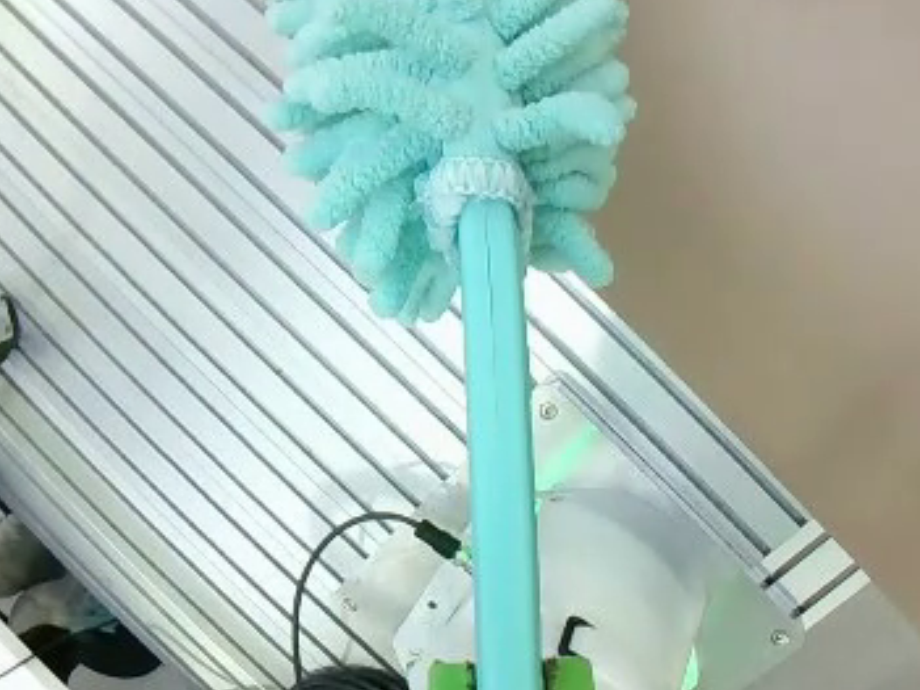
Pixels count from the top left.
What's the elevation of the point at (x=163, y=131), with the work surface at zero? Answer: ~0.0 centimeters.
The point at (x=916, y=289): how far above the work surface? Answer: ~13.5 centimeters.
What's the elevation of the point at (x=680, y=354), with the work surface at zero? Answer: ~13.5 centimeters.
